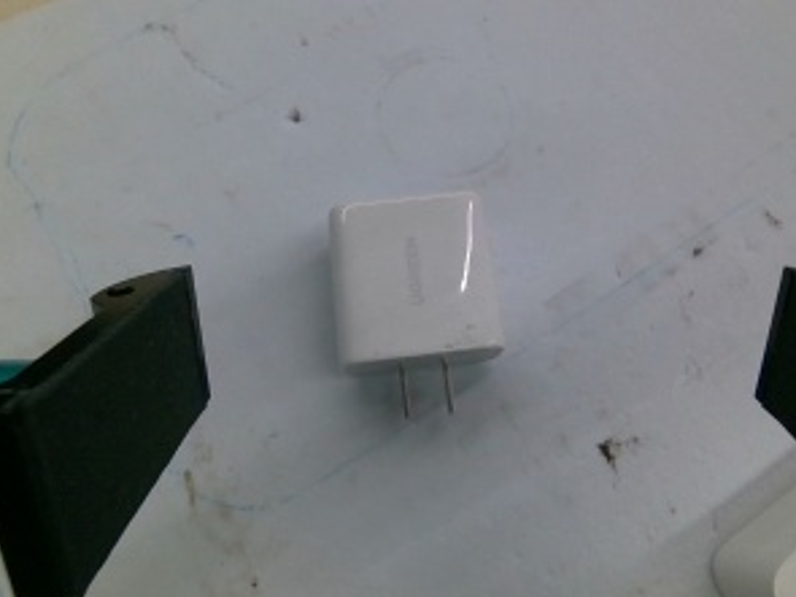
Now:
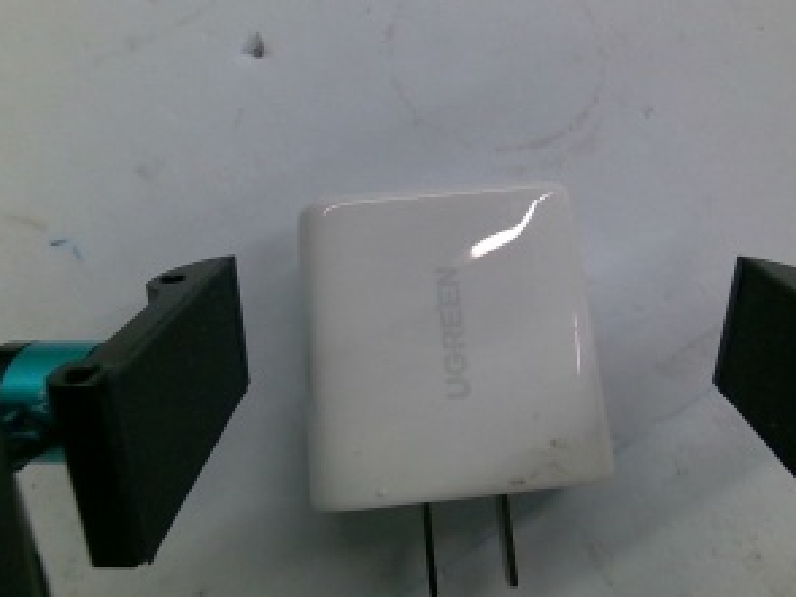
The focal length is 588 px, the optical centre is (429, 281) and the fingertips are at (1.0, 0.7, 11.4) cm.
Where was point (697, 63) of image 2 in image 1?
[572, 119]
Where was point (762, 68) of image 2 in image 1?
[614, 121]
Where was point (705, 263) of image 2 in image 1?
[576, 240]
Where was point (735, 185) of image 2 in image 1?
[595, 193]
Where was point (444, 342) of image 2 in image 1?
[409, 276]
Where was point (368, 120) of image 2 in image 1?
[366, 158]
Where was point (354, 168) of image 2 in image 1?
[358, 187]
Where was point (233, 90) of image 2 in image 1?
[282, 142]
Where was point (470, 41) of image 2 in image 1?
[429, 109]
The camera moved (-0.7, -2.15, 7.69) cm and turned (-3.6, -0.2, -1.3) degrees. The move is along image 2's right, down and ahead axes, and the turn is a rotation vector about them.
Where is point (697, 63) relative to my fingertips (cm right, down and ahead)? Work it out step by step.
In image 1: (572, 119)
Lens distortion: small
Corrected for the turn = (572, 119) rotated by (3.6, 0.2, 1.3) degrees = (581, 82)
Shift in x = 581 - 697 = -116 px
Pixels from centre = 581 - 429 = 152 px
Depth = (focal length * move right - pixels from centre * move ahead) / shift = (588 * (-0.7) - 152 * 7.69) / (-116) = (-411.6 - 1168.88) / (-116) = -1580.48 / (-116) = 13.6 cm
Right of the camera = (x - centre x) * depth / focal length = (697 - 429) * 13.6 / 588 = 6.2 cm
Down from the camera = (y - centre y) * depth / focal length = (63 - 281) * 13.6 / 588 = -5.0 cm
Offset = (right, down, depth) - fingertips = (6.2, -5.0, 13.6) - (1.0, 0.7, 11.4) = (5.2, -5.7, 2.2) cm
Between the fingers? no
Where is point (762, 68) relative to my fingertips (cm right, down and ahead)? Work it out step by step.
In image 1: (614, 121)
Lens distortion: small
Corrected for the turn = (614, 121) rotated by (3.6, 0.2, 1.3) degrees = (624, 85)
Shift in x = 624 - 762 = -138 px
Pixels from centre = 624 - 429 = 195 px
Depth = (focal length * move right - pixels from centre * move ahead) / shift = (588 * (-0.7) - 195 * 7.69) / (-138) = (-411.6 - 1499.55) / (-138) = -1911.15 / (-138) = 13.8 cm
Right of the camera = (x - centre x) * depth / focal length = (762 - 429) * 13.8 / 588 = 7.8 cm
Down from the camera = (y - centre y) * depth / focal length = (68 - 281) * 13.8 / 588 = -5.0 cm
Offset = (right, down, depth) - fingertips = (7.8, -5.0, 13.8) - (1.0, 0.7, 11.4) = (6.8, -5.7, 2.4) cm
Between the fingers? no
